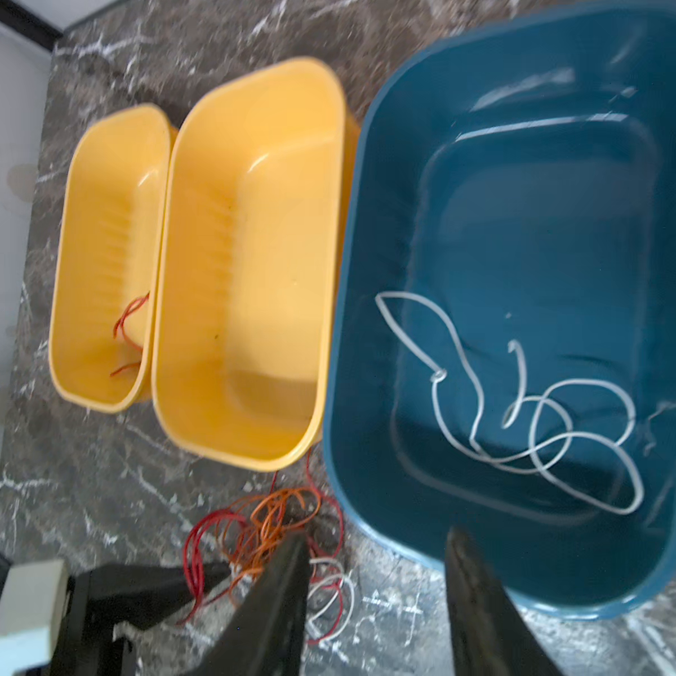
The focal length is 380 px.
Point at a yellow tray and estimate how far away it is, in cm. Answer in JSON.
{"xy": [262, 165], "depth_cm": 33.0}
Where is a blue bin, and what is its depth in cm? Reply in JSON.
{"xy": [540, 200], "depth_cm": 22.3}
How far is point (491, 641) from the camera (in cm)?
6.1
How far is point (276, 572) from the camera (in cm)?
7.7
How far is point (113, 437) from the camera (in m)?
0.423
